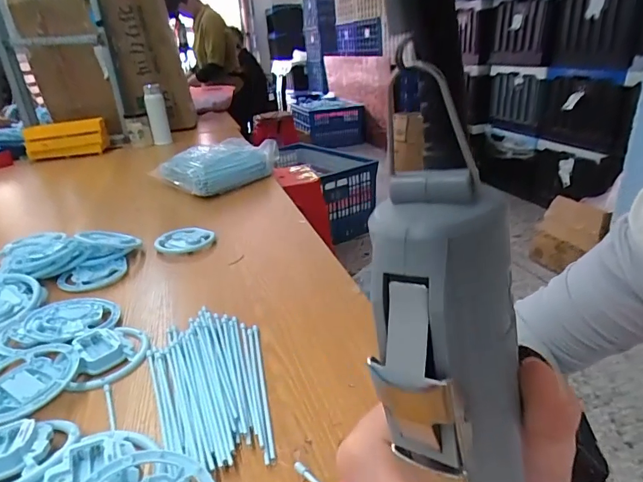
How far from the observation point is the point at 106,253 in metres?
0.711

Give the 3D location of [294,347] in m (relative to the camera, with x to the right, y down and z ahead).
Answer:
(-0.031, 0.123, 0.497)

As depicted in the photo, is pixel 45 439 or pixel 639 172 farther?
pixel 639 172

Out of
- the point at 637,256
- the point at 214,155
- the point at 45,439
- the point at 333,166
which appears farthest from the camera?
the point at 333,166

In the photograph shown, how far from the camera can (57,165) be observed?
4.898ft

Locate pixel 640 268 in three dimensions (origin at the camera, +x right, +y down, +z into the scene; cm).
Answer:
(19.3, 1.7, 26.0)

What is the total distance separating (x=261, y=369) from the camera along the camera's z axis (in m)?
0.451

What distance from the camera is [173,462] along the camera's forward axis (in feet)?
1.109

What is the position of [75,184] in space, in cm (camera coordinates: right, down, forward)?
(-89.1, -20.5, 155.5)

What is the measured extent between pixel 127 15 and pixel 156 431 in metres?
1.615

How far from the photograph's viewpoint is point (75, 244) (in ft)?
2.334

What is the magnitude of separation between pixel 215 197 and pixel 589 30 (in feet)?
7.541

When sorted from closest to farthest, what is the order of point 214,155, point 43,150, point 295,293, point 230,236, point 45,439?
1. point 45,439
2. point 295,293
3. point 230,236
4. point 214,155
5. point 43,150

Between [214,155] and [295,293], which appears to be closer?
[295,293]

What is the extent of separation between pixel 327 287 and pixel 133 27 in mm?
1472

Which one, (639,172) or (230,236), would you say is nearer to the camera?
(230,236)

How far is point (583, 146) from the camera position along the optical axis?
8.202 ft

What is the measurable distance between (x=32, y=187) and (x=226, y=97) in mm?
1172

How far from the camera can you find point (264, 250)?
0.729 m

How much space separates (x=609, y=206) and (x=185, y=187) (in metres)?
1.849

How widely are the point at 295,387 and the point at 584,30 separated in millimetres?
2627

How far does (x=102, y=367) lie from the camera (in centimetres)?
47.7

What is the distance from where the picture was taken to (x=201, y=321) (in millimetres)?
528
